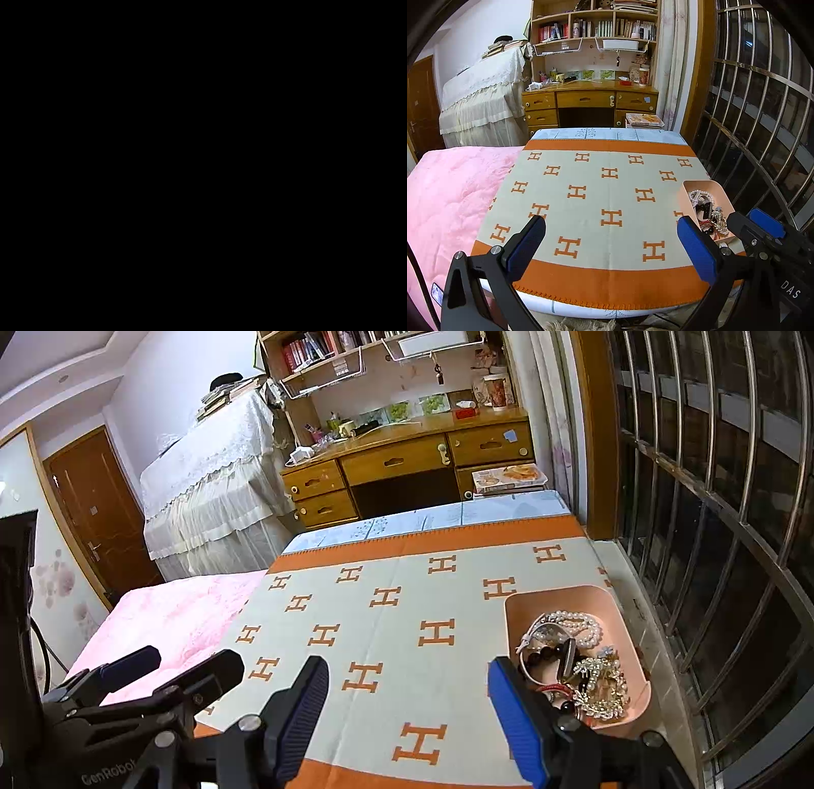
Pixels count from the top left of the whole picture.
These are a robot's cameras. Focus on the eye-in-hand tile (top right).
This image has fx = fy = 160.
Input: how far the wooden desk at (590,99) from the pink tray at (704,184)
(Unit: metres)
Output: Roughly 1.081 m in a straight line.
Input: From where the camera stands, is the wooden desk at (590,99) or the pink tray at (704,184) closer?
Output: Pretty sure it's the pink tray.
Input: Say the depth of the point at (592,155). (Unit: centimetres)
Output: Close to 50.9 cm.
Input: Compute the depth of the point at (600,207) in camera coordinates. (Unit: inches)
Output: It's about 14.1 in away.
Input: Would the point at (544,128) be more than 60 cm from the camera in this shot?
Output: yep
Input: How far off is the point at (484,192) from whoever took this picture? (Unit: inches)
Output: Maybe 20.7 in.
